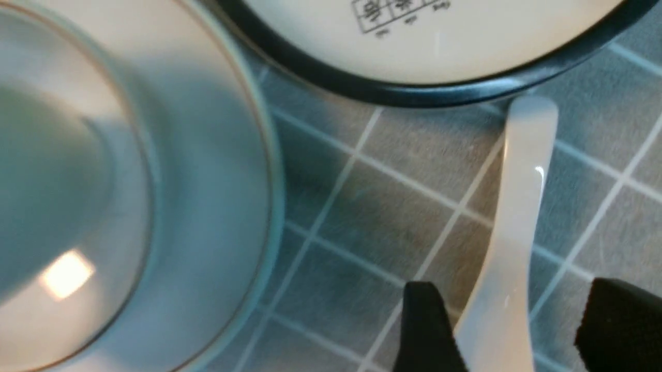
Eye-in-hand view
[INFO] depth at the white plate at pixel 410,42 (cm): 17.5
